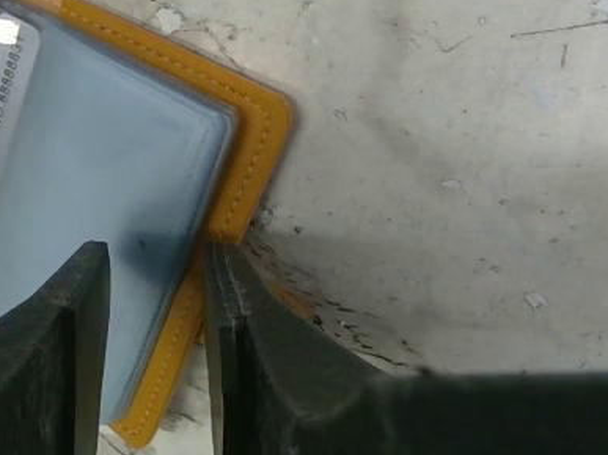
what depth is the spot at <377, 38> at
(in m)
About 0.130 m.
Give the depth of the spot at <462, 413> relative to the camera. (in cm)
About 3.5 cm.
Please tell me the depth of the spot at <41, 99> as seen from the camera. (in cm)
About 14.6 cm.
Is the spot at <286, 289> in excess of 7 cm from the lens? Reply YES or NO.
YES.
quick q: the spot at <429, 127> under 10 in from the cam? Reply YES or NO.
YES.
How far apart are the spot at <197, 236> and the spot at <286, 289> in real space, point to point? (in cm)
About 2.4 cm.
